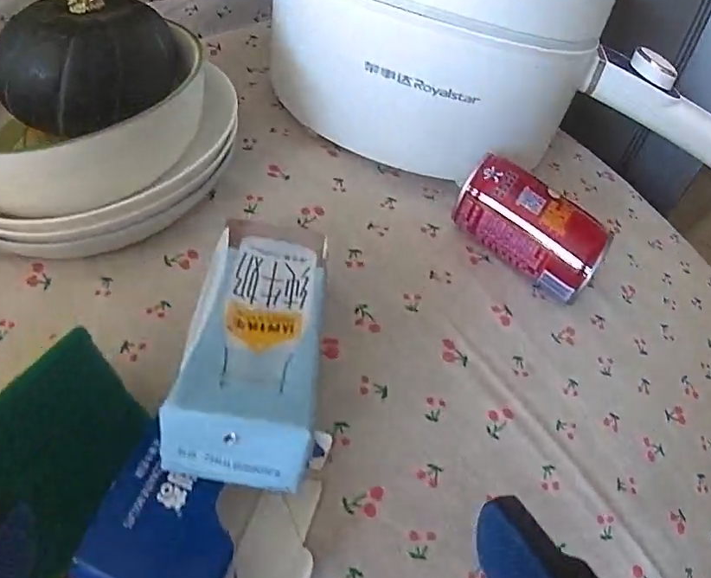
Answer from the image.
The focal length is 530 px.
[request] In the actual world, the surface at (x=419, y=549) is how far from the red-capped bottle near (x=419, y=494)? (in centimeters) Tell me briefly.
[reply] I can't tell, because I don't see any red-capped bottle.
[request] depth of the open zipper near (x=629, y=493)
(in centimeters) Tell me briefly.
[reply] I can't spot any open zipper.
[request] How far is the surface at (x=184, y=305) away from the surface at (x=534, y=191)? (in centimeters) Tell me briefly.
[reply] Straight-line distance, the surface at (x=184, y=305) to the surface at (x=534, y=191): 19.2 centimetres.
